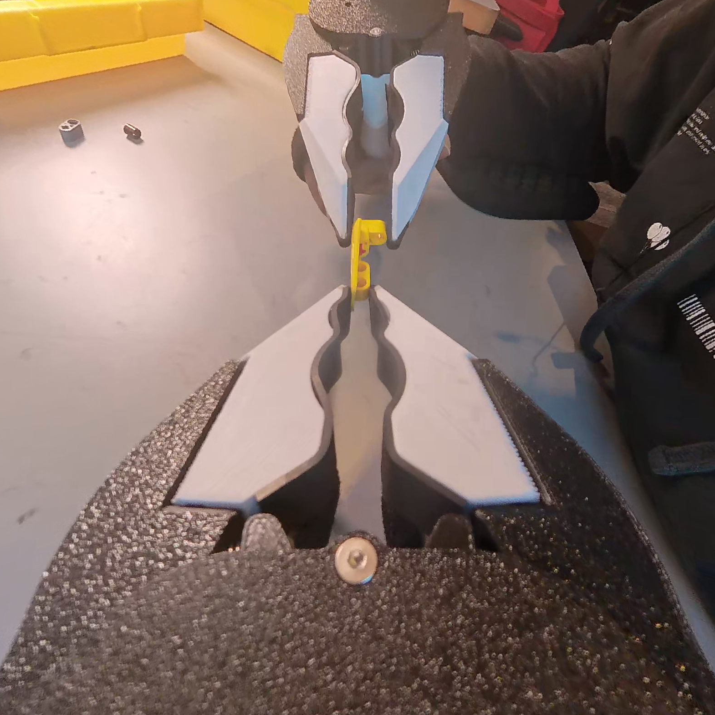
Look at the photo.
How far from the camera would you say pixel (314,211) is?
The estimated depth of pixel (314,211) from the camera is 10.5in.

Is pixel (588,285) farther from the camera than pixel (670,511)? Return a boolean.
True

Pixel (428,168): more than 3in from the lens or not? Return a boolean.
True

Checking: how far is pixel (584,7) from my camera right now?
Seen from the camera, pixel (584,7) lies at a depth of 29.4in.

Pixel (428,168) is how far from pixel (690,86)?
The segment joining pixel (690,86) and pixel (428,168) has a length of 10.1in.

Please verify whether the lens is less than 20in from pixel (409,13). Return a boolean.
True

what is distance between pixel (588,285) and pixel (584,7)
The straight-line distance between pixel (588,285) and pixel (584,7) is 35.8in.

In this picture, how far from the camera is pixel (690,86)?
Looking through the camera, pixel (690,86) is about 9.7in away.

